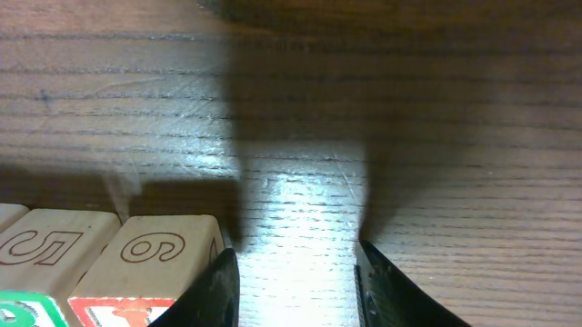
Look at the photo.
**Question:** to reach the wooden cube located at <13, 212> the gripper should move how much each direction in its frame
(Unit: cm) Digits only. Count right and down and forward as positive.
**Answer:** -8.9, -1.7, 0.7

**Question:** Robot, is the block located at <162, 249> under 2 centimeters from your finger tips?
**Answer:** nope

